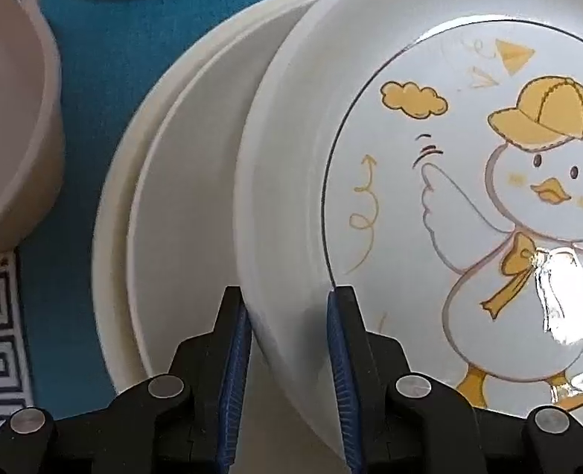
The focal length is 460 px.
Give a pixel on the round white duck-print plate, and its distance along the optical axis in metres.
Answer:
(497, 190), 0.143 metres

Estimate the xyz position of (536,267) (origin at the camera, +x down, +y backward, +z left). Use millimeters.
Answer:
(12, -138, -82)

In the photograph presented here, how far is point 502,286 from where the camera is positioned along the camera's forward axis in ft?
0.45

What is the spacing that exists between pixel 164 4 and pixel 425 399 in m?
0.21

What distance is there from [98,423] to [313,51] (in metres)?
0.11

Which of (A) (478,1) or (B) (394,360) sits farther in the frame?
(A) (478,1)

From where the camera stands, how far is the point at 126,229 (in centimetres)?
13.8

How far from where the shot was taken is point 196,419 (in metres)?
0.07

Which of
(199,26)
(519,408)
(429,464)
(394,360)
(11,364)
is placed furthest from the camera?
(199,26)

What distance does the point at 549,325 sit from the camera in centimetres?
13.5

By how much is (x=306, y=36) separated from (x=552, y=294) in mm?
115

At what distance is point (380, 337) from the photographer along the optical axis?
95mm

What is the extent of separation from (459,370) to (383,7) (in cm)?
11.8

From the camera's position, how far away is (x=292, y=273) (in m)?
0.13

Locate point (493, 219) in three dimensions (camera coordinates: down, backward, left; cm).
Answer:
(-0.5, -14.2, -6.7)

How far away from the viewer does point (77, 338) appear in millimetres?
168

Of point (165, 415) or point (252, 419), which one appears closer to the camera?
point (165, 415)

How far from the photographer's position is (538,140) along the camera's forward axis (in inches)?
5.59
